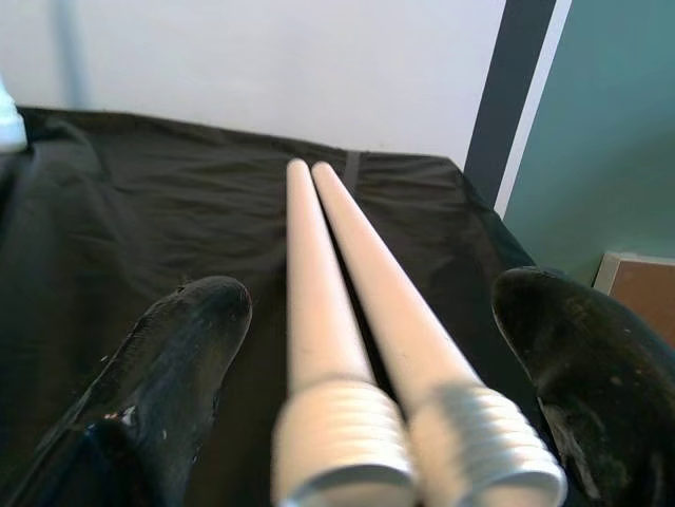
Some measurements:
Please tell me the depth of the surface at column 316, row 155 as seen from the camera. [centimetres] 54.1 cm
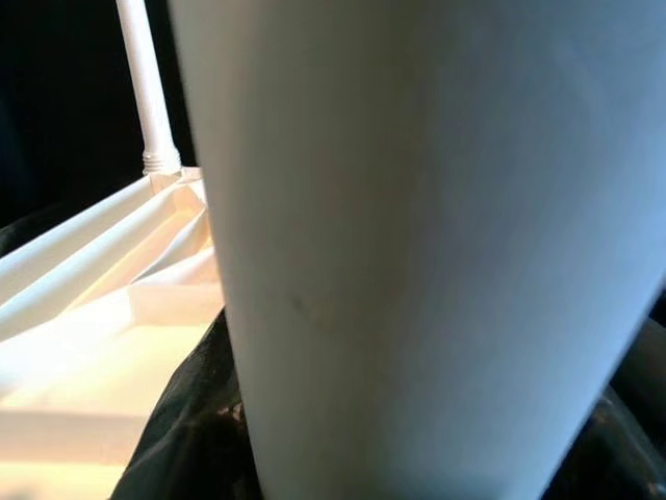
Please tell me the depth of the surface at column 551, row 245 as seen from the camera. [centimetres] 4.7 cm
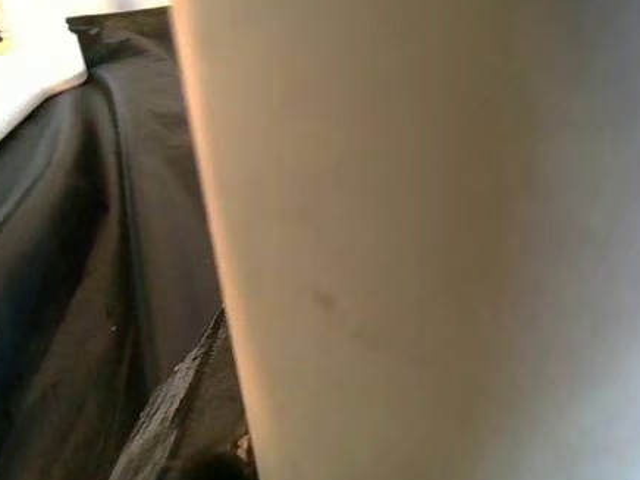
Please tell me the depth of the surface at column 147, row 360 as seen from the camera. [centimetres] 19.9 cm
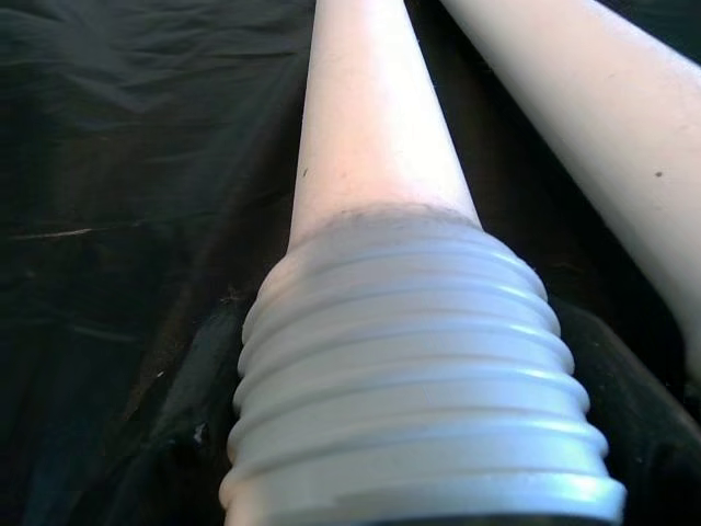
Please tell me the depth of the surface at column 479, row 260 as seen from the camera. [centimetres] 6.4 cm
